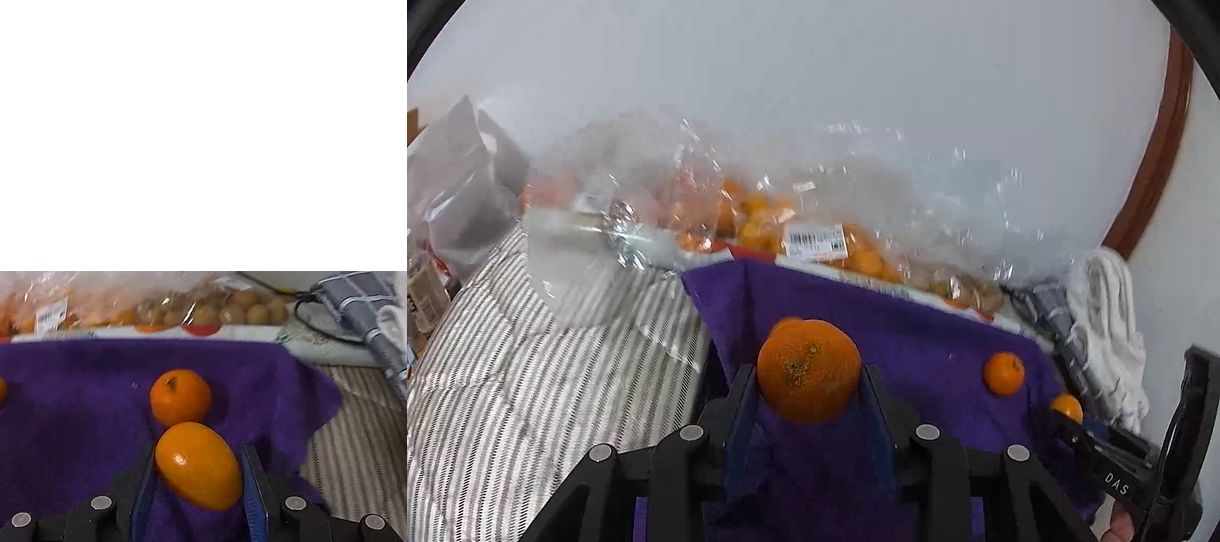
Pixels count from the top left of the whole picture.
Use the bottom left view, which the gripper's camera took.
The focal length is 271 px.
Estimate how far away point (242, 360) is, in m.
0.196
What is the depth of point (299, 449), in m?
0.132
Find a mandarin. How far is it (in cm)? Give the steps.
Position in the image: (180, 396)
Opposite edges: (148, 402), (211, 392)
Size in pixels = √((211 - 148)² + (402 - 392)²) = 64 px
Real size ≈ 4.2 cm
Distance = focal length × real size / size in pixels = 271 × 4.2 / 64 = 17.8 cm
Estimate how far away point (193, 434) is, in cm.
10.8
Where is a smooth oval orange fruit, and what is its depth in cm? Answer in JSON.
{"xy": [198, 465], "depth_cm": 9.8}
